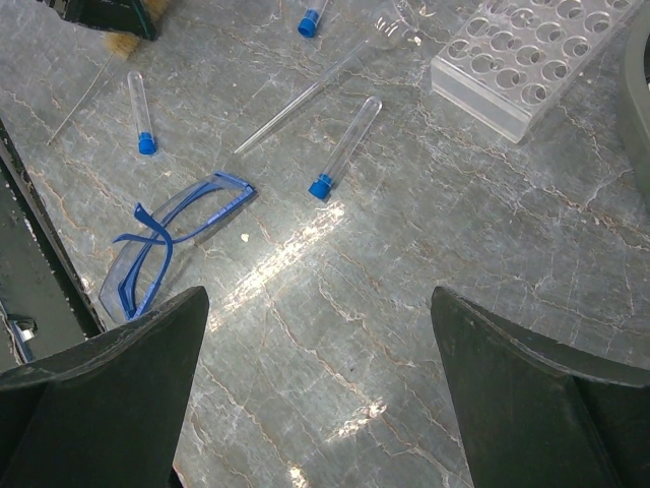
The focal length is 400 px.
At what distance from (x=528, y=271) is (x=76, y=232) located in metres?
0.380

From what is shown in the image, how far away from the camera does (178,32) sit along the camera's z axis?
37.1 cm

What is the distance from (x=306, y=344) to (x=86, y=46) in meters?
0.375

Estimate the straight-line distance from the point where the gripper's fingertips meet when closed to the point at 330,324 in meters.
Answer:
0.144

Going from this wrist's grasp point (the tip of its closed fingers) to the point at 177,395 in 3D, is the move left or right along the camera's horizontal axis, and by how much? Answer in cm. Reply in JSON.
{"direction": "left", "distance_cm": 4.2}

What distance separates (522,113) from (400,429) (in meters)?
0.217

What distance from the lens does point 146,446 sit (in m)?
0.099

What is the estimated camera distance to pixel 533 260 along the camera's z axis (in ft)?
0.846

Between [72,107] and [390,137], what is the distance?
321mm

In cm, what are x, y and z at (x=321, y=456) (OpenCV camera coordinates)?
(-0.1, 14.7, 27.4)

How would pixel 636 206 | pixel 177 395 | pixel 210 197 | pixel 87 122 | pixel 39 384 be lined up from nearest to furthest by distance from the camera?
pixel 39 384
pixel 177 395
pixel 636 206
pixel 210 197
pixel 87 122

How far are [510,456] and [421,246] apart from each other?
197 millimetres

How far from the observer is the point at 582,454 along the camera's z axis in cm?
6.6

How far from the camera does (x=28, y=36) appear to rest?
1.403 feet

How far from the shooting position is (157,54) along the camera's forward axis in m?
0.374

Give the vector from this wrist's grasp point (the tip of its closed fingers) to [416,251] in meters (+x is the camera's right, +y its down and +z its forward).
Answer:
(0.068, -0.016, 0.130)

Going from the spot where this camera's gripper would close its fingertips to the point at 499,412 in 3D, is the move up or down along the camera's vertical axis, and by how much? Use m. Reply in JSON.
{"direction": "down", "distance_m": 0.019}

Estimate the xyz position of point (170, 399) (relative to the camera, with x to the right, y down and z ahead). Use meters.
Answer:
(-0.044, 0.045, 0.114)

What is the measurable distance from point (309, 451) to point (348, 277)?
126 mm

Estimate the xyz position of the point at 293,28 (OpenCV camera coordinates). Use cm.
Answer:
(-2.6, -18.4, 33.7)

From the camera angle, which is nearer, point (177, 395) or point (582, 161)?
point (177, 395)

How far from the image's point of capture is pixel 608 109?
26.0 cm

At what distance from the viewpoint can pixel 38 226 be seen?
38.3cm

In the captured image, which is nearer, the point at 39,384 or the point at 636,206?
the point at 39,384

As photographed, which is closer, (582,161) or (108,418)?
(108,418)

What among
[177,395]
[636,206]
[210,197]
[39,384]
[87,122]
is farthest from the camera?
[87,122]

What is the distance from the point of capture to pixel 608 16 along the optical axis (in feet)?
0.790
